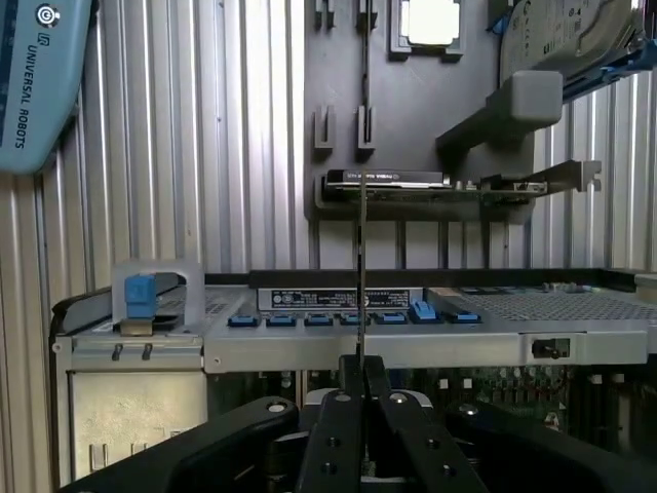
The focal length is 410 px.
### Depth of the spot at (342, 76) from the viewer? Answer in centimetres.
Around 35.2 cm

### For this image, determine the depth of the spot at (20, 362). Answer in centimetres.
Around 35.4 cm

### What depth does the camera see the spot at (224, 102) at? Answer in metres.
Around 0.352 m

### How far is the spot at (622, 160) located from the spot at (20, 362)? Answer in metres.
Around 0.580 m

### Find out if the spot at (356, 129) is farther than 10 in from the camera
Yes

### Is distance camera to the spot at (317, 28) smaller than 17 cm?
No

